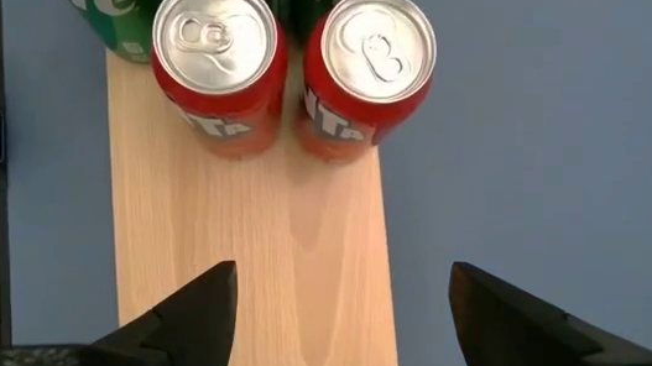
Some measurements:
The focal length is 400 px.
Operator: Which horizontal direction should the green can @ (x=116, y=8) be moved so that it is in the centre of the image, not off to one side?
Robot: right
Operator: Which is it in the photo: is the green can @ (x=116, y=8) to the left or to the right of the red can @ (x=219, y=55)?
Robot: left
Operator: Does pushing the gripper 300 millimetres ahead make its fingertips overshoot the green can @ (x=116, y=8)?
Robot: Yes.
Operator: Quick check: if the gripper pushes 40 millimetres straight ahead, do the fingertips stop short of the red can @ (x=219, y=55)?
Robot: Yes.
